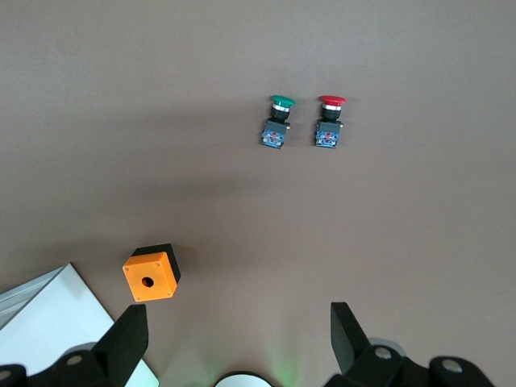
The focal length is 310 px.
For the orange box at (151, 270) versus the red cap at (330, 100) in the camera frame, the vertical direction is down.
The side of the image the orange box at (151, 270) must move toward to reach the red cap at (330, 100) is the right.
